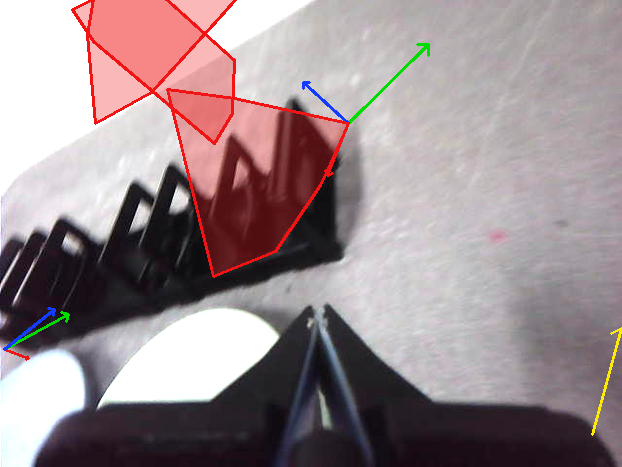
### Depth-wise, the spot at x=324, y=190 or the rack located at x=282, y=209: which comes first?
The rack located at x=282, y=209.

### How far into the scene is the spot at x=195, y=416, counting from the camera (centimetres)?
5.5 centimeters.

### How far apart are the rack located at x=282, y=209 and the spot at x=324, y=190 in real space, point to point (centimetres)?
7.7 centimeters.

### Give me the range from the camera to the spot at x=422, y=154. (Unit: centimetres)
35.4 centimeters.

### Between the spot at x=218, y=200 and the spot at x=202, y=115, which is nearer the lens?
The spot at x=218, y=200.

